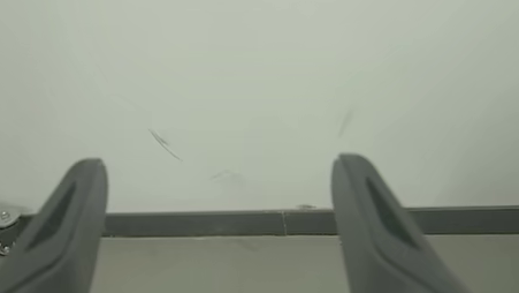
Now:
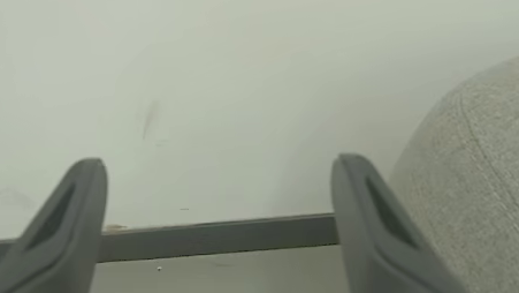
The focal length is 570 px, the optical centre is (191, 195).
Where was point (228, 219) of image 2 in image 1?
[405, 205]
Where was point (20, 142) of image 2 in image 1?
[244, 135]
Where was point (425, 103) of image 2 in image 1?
out of view
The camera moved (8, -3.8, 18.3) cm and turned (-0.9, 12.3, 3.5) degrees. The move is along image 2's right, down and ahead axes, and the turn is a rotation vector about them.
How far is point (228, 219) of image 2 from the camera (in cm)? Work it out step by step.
Same point in image 1: (405, 205)
Lens distortion: small
With the camera's turn undone = (405, 205) rotated by (0.9, -12.3, -3.5) degrees = (274, 187)
Parallax in x = 274 - 228 = 46 px
Pixels from centre = 274 - 191 = 83 px
Depth = (focal length × move right - pixels from centre × move ahead) / parallax = (570 × 8 - 83 × 18.3) / 46 = (4560 - 1518.9) / 46 = 3041.1 / 46 = 66.1 cm
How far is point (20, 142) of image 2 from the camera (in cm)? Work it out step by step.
Same point in image 1: (244, 135)
Lens distortion: small
With the camera's turn undone = (244, 135) rotated by (0.9, -12.3, -3.5) degrees = (117, 126)
Parallax in x = 117 - 20 = 97 px
Pixels from centre = 117 - 191 = -74 px
Depth = (focal length × move right - pixels from centre × move ahead) / parallax = (570 × 8 - (-74) × 18.3) / 97 = (4560 - (-1354.2)) / 97 = 5914.2 / 97 = 61.0 cm
